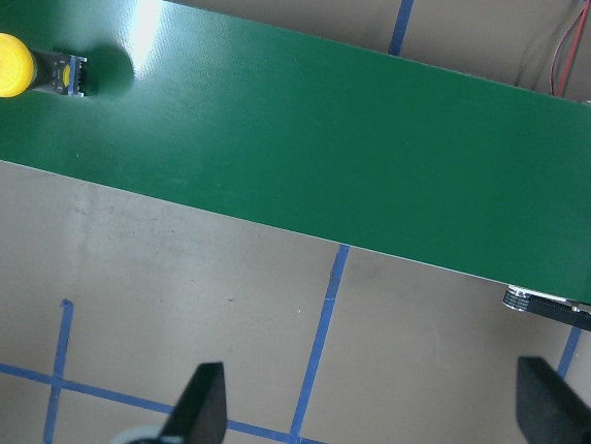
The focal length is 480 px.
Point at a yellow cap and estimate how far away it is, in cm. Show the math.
Location: (17, 62)
Opposite edges: (17, 38), (17, 94)
Size in pixels = 94 - 38 = 56 px
Real size ≈ 3.5 cm
Depth = focal length · real size / size in pixels = 480 · 3.5 / 56 = 30.0 cm
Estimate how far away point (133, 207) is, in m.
0.453
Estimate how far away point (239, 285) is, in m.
0.464
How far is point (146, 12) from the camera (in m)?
0.356
